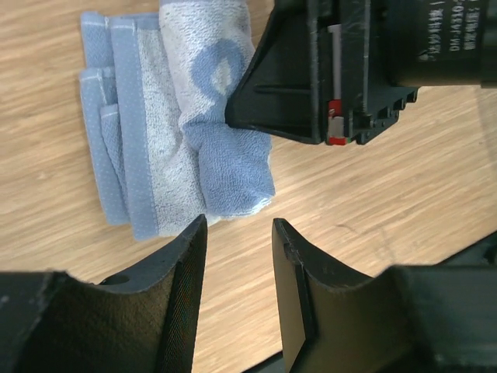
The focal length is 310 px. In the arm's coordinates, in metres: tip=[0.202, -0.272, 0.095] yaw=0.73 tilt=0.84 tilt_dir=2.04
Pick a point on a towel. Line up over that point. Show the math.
Towel: at (159, 78)
Where the gripper would land: (223, 212)
Offset right in the picture ~ -0.037 m
Offset up in the picture ~ 0.086 m
Picture right, in the arm's axes = (cos(yaw), sin(yaw)) = (cos(0.73), sin(0.73)) = (0.745, 0.667)
Picture up, in the arm's axes = (-sin(yaw), cos(yaw)) = (-0.667, 0.745)
Move = offset right * picture right + offset up * picture up = -0.037 * (0.745, 0.667) + 0.086 * (-0.667, 0.745) = (-0.085, 0.039) m
Goal = tip + move = (0.202, -0.272) + (-0.085, 0.039) = (0.117, -0.233) m
Distance to move = sqrt((-0.085)**2 + 0.039**2) = 0.094 m
Lined up already (within 0.02 m)? 0.094 >= 0.02, so no
